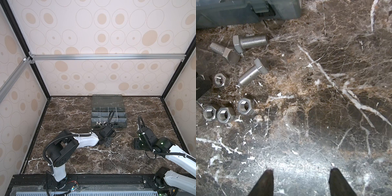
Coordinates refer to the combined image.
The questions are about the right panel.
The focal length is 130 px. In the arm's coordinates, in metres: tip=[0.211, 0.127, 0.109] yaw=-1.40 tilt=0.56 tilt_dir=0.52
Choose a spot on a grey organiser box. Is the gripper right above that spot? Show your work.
Grey organiser box: pixel (215, 14)
Going straight down, the gripper lands at: (316, 142)
Error right in the picture: about -0.143 m
Error up in the picture: about 0.174 m
Picture right, in the arm's axes = (cos(yaw), sin(yaw)) = (cos(-1.40), sin(-1.40)) = (0.170, -0.985)
Picture up, in the arm's axes = (-sin(yaw), cos(yaw)) = (0.985, 0.170)
Move = error right * picture right + error up * picture up = -0.143 * (0.170, -0.985) + 0.174 * (0.985, 0.170) = (0.147, 0.170) m
Target = tip + move = (0.211, 0.127) + (0.147, 0.170) = (0.358, 0.297) m
Length of the move = sqrt(0.147^2 + 0.170^2) = 0.225 m
Lined up (within 0.02 m)? 0.225 >= 0.02, so no
